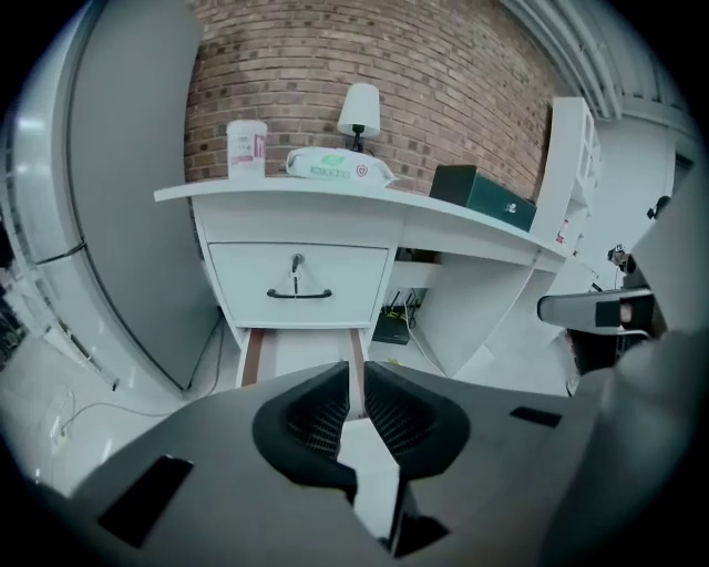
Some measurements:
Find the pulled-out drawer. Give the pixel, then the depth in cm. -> x=298, y=348, 47.9 centimeters
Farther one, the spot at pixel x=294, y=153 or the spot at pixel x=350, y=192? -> the spot at pixel x=294, y=153
